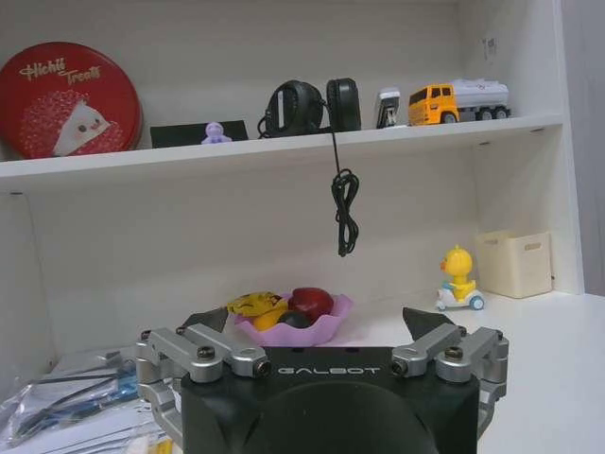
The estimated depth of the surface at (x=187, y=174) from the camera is 658 millimetres.
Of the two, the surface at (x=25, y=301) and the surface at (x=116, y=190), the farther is the surface at (x=116, y=190).
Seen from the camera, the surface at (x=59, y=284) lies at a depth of 675 millimetres.
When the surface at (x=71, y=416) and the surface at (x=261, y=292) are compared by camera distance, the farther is the surface at (x=261, y=292).
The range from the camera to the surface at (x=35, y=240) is 661 millimetres.
